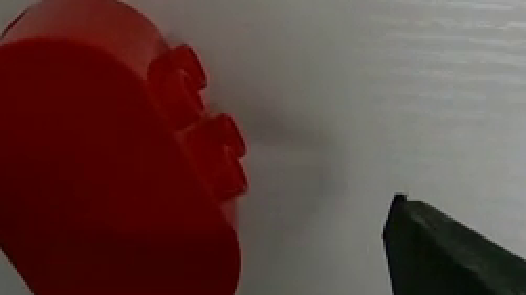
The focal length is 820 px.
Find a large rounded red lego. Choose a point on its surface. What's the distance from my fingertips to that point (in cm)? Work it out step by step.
Where the fingertips would meet: at (155, 216), depth ≈ 14.9 cm
Large rounded red lego: at (93, 164), depth ≈ 13.8 cm
Ahead = object depth − fingertip depth = 13.8 − 14.9 = -1.1 cm
Right of the fingertips ≈ -1.0 cm
Down from the fingertips ≈ -1.0 cm
Straight-line distance = √(ahead² + right² + down²) = √((-1.1)² + (-1.0)² + (-1.0)²) = 1.8 cm
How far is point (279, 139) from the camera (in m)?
0.17
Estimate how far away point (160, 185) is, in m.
0.14
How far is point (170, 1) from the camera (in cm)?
15.9
